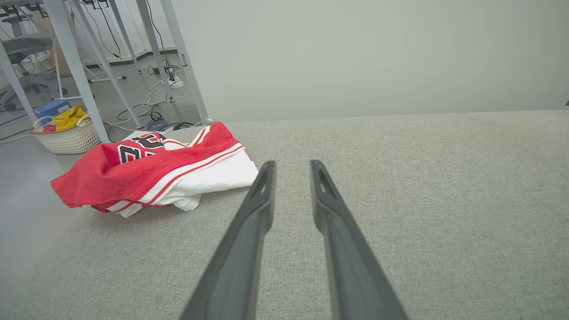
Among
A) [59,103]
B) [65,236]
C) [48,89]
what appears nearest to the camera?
[65,236]

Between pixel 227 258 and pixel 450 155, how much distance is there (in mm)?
368

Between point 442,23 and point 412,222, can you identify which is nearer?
point 412,222

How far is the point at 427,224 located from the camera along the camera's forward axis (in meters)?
0.234

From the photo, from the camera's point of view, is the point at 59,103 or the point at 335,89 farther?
the point at 59,103

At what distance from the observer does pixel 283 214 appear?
0.263 meters

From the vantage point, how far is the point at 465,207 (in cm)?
24.4

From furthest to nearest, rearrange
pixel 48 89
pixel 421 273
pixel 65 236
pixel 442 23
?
pixel 48 89
pixel 442 23
pixel 65 236
pixel 421 273

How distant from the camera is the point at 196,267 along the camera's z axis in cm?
22.5

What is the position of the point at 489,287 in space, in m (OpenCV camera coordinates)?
(0.186, 0.122, 0.184)

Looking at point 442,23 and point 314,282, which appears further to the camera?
point 442,23

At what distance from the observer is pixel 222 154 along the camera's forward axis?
0.319 m

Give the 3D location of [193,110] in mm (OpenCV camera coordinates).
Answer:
(-597, -285, 1426)

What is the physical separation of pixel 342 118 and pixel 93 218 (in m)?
0.459

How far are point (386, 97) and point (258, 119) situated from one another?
40.8 centimetres

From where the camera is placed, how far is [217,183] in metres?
0.277

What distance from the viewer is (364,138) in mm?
374

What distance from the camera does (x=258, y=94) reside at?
0.681m

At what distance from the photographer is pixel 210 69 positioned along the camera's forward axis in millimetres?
644

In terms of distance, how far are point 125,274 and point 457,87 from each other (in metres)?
0.834

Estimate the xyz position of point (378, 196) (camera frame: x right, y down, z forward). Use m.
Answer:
(0.119, 0.054, 0.270)

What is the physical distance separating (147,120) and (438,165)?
151.2cm

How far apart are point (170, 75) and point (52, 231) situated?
1421mm
